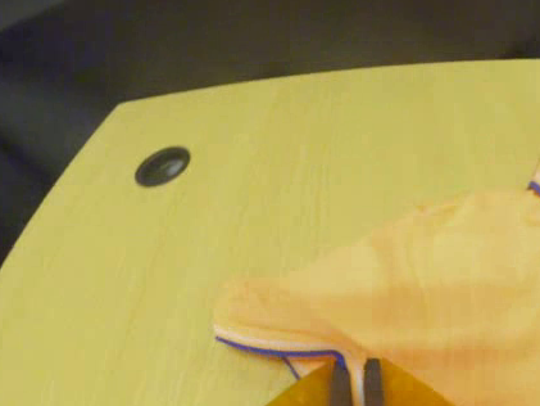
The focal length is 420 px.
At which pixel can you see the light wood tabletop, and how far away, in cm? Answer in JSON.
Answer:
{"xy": [327, 149], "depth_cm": 33.1}

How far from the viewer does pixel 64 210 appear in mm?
374

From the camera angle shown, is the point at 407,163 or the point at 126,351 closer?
the point at 126,351

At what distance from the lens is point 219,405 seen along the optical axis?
7.77 inches

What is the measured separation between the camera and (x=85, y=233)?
1.115 feet

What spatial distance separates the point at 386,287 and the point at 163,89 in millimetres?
403

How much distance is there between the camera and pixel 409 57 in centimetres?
40.1

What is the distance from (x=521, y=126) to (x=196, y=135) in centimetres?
30.3

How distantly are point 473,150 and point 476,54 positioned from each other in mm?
182

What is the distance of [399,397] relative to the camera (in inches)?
4.18

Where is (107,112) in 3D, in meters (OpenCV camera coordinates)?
(-0.232, -0.137, 0.531)

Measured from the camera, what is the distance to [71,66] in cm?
48.1

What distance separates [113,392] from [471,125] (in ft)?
1.149

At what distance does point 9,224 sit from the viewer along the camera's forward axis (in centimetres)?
75.3

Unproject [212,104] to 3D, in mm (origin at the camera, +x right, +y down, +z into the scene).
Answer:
(-67, -122, 442)

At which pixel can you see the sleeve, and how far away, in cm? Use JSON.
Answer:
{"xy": [287, 325], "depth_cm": 19.0}

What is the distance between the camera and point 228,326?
0.651ft

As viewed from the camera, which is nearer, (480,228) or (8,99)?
(480,228)

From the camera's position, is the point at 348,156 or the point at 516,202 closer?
the point at 516,202
